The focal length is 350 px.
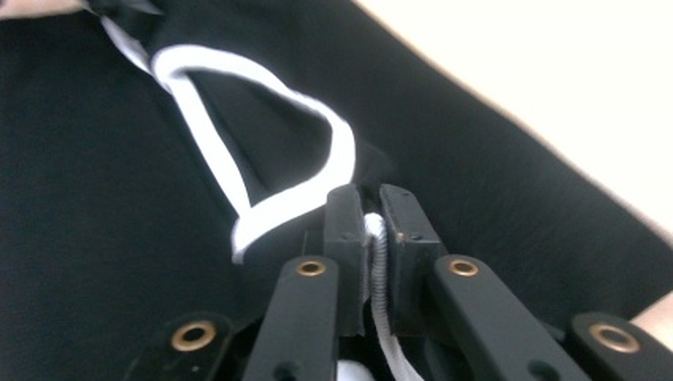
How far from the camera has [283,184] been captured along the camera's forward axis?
0.658 ft

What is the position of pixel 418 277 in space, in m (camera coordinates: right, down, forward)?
(0.019, 0.020, 0.081)

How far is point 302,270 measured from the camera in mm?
72

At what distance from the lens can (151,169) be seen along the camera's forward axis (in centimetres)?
20.7

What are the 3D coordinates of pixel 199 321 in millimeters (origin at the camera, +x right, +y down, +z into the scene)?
(-24, 23, 61)

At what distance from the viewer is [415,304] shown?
0.272 ft

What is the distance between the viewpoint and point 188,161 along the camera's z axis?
212 mm

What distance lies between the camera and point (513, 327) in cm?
5.6

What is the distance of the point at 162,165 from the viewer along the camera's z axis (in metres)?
0.21

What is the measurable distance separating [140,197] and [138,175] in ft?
0.05

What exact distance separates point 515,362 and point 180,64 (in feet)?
0.79

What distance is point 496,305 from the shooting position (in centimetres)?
6.1

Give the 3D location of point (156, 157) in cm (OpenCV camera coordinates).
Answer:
(-11.0, -2.0, 21.1)

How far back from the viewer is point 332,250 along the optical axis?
0.08 metres

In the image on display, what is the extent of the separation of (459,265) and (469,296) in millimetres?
11
